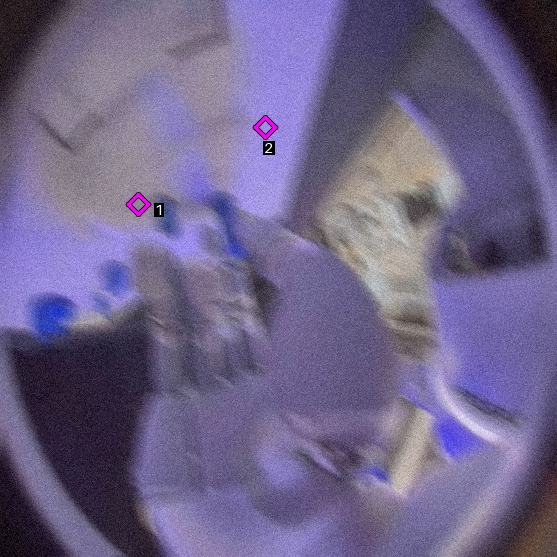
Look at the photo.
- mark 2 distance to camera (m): 0.09
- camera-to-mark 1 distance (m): 0.08
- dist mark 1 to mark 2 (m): 0.10
